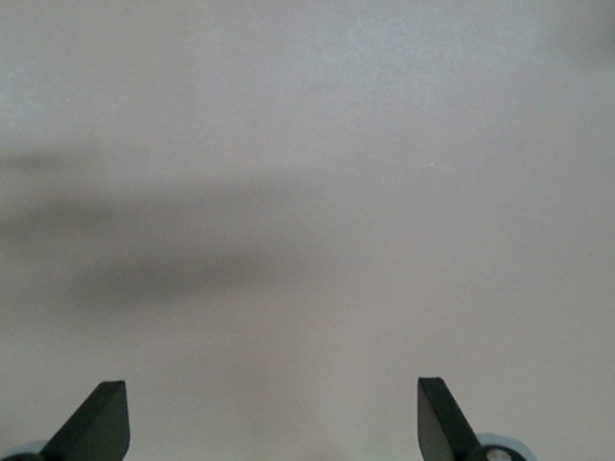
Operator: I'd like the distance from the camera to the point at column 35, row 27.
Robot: ~22.6 inches
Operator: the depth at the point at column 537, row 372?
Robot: ~27.2 inches
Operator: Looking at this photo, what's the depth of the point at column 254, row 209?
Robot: ~24.9 inches
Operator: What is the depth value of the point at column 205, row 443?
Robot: ~28.2 inches
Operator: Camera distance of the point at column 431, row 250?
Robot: ~25.5 inches
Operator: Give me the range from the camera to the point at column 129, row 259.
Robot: ~25.5 inches
